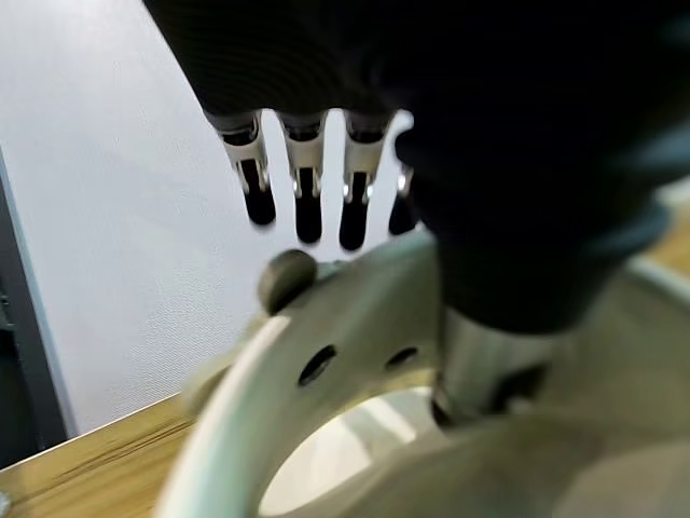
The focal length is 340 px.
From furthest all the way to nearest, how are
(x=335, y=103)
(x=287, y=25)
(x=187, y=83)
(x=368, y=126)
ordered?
(x=187, y=83)
(x=368, y=126)
(x=335, y=103)
(x=287, y=25)

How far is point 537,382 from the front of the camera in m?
0.075

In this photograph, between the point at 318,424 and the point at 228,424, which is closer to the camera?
the point at 228,424

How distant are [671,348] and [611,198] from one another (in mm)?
79

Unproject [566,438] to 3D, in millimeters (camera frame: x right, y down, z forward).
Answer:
(61, 46, 97)

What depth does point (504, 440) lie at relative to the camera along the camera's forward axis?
0.100 metres

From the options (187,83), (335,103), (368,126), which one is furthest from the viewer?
(187,83)

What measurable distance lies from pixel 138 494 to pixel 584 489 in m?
0.160

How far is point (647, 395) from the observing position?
0.093 meters

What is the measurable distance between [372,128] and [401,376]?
0.294ft

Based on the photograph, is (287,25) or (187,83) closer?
(287,25)

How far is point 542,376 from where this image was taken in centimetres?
7.4

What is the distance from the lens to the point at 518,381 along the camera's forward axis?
0.241 ft

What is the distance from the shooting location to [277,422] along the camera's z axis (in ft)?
0.323

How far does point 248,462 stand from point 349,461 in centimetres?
6.2

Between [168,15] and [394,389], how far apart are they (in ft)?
0.429

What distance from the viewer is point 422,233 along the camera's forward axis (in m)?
0.089

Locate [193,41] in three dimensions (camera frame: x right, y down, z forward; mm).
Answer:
(-34, -50, 70)

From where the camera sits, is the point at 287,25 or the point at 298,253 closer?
the point at 287,25

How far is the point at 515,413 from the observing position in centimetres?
9.9

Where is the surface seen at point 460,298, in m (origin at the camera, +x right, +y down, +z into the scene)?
(0.020, 0.003, 0.064)

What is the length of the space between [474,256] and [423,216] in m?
0.017

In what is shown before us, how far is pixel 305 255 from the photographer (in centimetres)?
9.4
